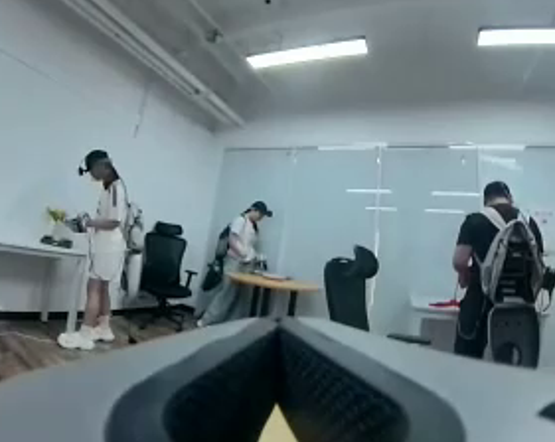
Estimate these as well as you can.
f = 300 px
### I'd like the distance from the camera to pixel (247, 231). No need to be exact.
Approx. 3.3 meters.

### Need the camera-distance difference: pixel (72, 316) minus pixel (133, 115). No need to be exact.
Approx. -0.8 meters.

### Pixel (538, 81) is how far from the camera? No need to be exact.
Approx. 2.5 meters.

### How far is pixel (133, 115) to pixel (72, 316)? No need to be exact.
Approx. 2.0 meters.

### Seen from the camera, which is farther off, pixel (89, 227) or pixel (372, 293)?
Pixel (372, 293).

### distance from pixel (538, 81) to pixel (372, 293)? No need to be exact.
Approx. 3.0 meters.

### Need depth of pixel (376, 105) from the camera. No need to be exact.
Approx. 3.2 meters.

